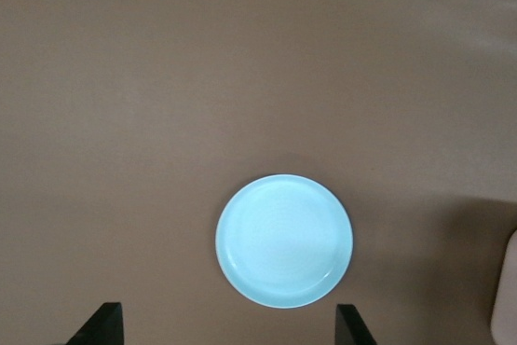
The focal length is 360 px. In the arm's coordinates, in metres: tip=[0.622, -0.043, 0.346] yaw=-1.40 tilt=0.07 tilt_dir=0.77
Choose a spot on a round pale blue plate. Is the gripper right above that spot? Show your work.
Round pale blue plate: at (284, 230)
Where the gripper would land: (254, 223)
Offset right in the image ≈ 0.042 m
Offset up in the image ≈ -0.010 m
Image right, in the arm's axes = (cos(yaw), sin(yaw)) = (cos(-1.40), sin(-1.40)) = (0.170, -0.985)
Image up, in the arm's axes = (-sin(yaw), cos(yaw)) = (0.985, 0.170)
Move = offset right × image right + offset up × image up = 0.042 × (0.170, -0.985) + (-0.010) × (0.985, 0.170) = (-0.003, -0.043) m
New position = tip + move = (0.622, -0.043) + (-0.003, -0.043) = (0.619, -0.086) m
Length of the move = √((-0.003)² + (-0.043)²) = 0.043 m
Lined up (within 0.02 m)? 0.043 ≥ 0.02, so no
